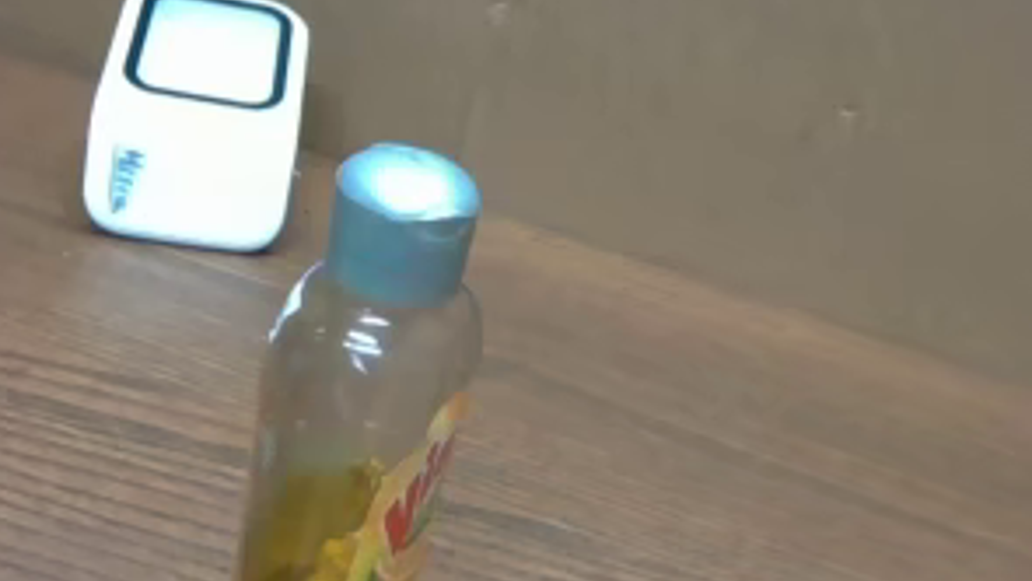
**Measured horizontally, which is nearer the left border of the photo: the white barcode scanner or the silver cap at (407, 197)?**
The white barcode scanner.

**Moving rightward in the image from the white barcode scanner, is the gripper heading toward or away from the silver cap at (407, 197)?**
Toward.

**Which of the bottle at (376, 334) or the white barcode scanner sits with a smaller gap to the image's upper border?**
The white barcode scanner.

**To stretch a string straight from the camera to one object, which needs the longer string, the bottle at (376, 334) or the white barcode scanner?**
The white barcode scanner.

**Set down on a tray, which would leave less free space on it, the silver cap at (407, 197) or the white barcode scanner?**
The white barcode scanner.

